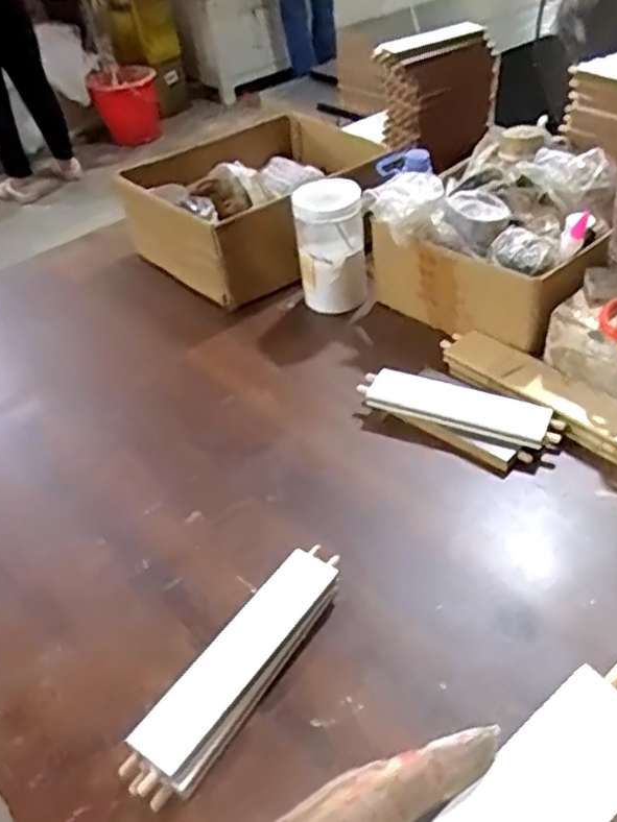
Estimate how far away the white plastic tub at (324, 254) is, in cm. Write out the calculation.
Opposite edges: (325, 177), (344, 313)
Real size: about 17.8 cm
Apparent size = sqrt((344 - 325)^2 + (313 - 177)^2) = 137 px
Focal length: about 700 px
Distance = focal length * real size / apparent size = 700 * 17.8 / 137 = 90.9 cm
